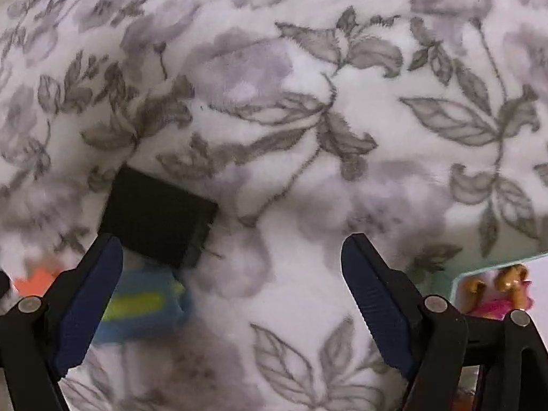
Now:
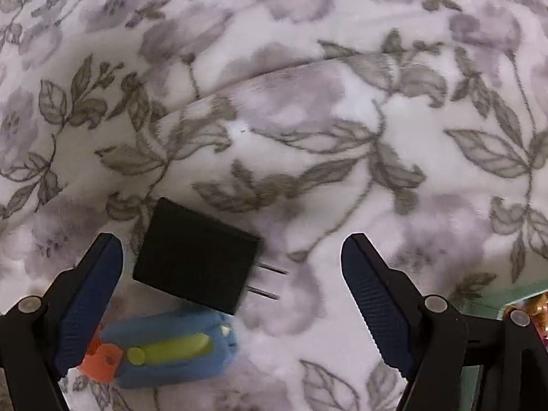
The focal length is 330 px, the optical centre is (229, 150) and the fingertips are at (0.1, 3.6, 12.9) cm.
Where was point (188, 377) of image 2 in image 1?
[149, 335]
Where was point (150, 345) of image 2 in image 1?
[116, 300]
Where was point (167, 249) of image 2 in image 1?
[130, 212]
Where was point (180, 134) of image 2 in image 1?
[145, 111]
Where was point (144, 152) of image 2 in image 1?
[116, 129]
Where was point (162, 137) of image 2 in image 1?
[130, 114]
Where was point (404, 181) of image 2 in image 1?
[354, 148]
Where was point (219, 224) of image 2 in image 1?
[176, 190]
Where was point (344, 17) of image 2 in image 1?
out of view
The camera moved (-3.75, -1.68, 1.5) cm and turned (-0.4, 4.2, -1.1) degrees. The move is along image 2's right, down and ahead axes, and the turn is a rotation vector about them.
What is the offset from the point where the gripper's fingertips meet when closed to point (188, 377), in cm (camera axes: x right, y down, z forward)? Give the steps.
Match in image 1: (149, 335)
Lens distortion: too large to triangulate
Depth by eye ≈ 13.4 cm
Right of the camera ≈ -2.0 cm
Down from the camera ≈ 11.2 cm
From the fingertips = (right, down, depth) - fingertips = (-2.0, 11.2, 13.4) - (0.1, 3.6, 12.9) = (-2.1, 7.6, 0.5) cm
Would the fingertips close on that exact spot? no
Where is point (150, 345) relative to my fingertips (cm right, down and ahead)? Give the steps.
Match in image 1: (116, 300)
Lens distortion: too large to triangulate
Depth by eye ≈ 14.0 cm
Right of the camera ≈ -3.9 cm
Down from the camera ≈ 9.7 cm
From the fingertips = (right, down, depth) - fingertips = (-3.9, 9.7, 14.0) - (0.1, 3.6, 12.9) = (-4.0, 6.1, 1.1) cm
Would the fingertips close on that exact spot? no
